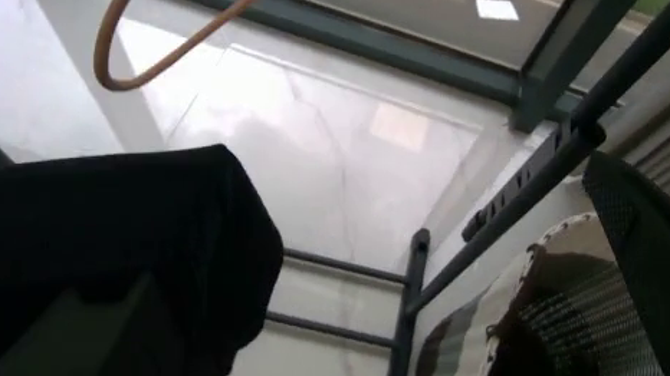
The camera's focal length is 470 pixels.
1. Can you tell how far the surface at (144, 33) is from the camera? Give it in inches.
I'd estimate 49.8 in.
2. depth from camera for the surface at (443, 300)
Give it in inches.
The camera is 40.3 in from the surface at (443, 300).
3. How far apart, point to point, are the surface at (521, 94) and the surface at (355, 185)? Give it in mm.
The distance is about 532 mm.
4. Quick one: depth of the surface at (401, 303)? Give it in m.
1.003 m, roughly.
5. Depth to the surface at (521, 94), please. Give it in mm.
1237 mm, roughly.
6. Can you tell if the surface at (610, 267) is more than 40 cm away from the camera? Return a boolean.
True
